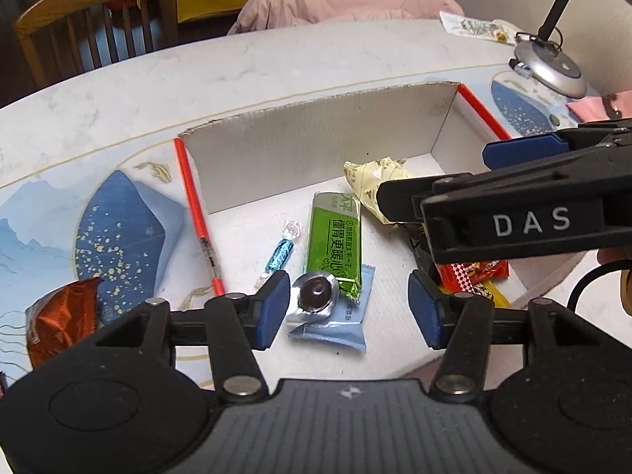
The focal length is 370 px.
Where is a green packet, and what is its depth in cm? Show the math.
Location: (335, 217)
Edges: (308, 247), (360, 247)
Size in pixels = 360 − 308 = 52 px
Actual size ≈ 4.4 cm
Distance from the camera = focal length × actual size / size in pixels = 370 × 4.4 / 52 = 31.3 cm
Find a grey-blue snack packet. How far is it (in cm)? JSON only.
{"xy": [341, 329], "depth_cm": 26.6}
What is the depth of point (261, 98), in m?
0.447
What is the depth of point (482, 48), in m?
0.649
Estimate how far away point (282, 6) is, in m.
0.707
